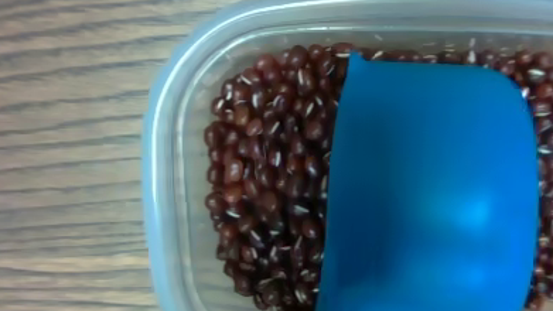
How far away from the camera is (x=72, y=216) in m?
0.20

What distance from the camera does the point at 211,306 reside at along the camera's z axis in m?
0.20

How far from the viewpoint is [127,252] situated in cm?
20.5

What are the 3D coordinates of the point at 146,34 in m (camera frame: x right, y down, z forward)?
(-0.051, -0.048, 0.194)

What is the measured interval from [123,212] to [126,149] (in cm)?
2.8

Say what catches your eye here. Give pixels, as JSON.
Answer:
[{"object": "small blue scoop", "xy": [434, 207]}]

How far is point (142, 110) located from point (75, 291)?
0.282ft

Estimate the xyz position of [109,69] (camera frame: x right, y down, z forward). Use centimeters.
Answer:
(-6.7, -3.4, 19.6)

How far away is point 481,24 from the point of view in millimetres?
166

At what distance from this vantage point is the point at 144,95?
19.7cm

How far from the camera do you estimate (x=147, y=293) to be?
20.7cm

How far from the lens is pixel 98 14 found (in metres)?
0.19

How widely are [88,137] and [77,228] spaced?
40 mm

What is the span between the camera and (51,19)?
0.20 m
